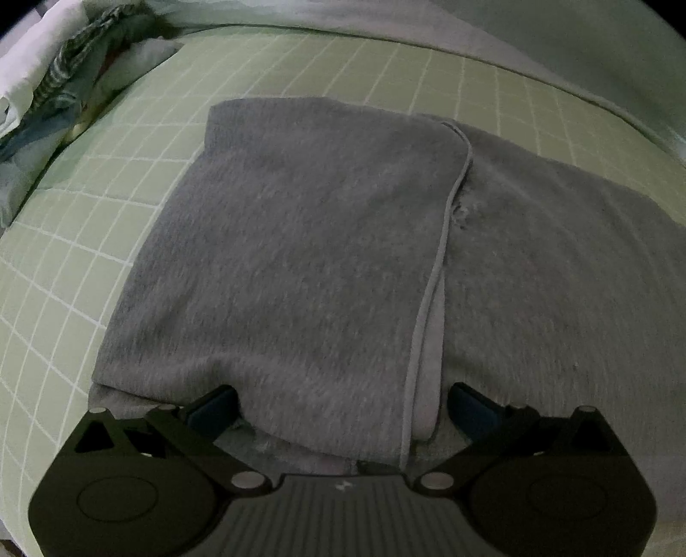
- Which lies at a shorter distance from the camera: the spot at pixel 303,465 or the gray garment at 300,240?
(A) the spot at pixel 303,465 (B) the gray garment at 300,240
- A
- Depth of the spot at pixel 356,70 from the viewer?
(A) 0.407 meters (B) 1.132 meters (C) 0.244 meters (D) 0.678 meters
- C
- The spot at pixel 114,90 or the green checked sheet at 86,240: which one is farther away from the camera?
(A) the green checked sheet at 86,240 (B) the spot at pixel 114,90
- B
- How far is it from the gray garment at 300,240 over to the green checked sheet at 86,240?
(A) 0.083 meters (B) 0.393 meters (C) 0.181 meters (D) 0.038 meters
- C
